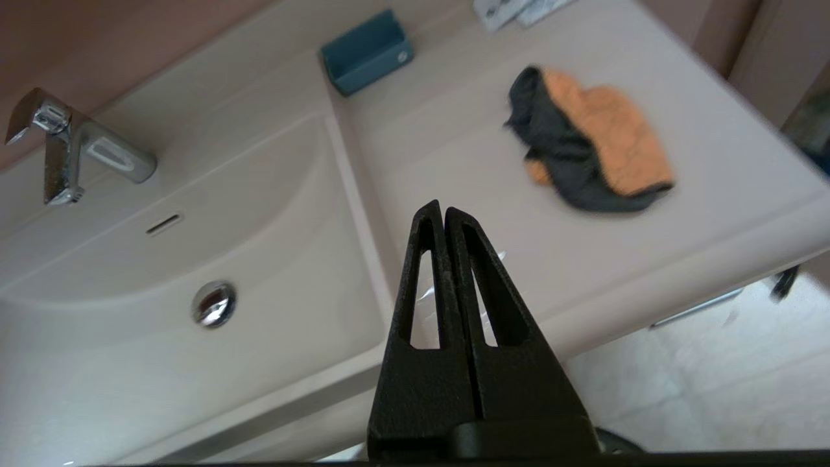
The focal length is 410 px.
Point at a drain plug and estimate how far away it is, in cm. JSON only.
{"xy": [214, 300], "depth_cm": 59.9}
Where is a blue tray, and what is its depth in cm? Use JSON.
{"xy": [370, 50], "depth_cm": 59.1}
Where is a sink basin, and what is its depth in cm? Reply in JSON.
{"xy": [122, 377], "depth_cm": 61.1}
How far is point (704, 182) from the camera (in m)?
0.379
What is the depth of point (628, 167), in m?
0.387
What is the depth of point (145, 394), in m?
0.588
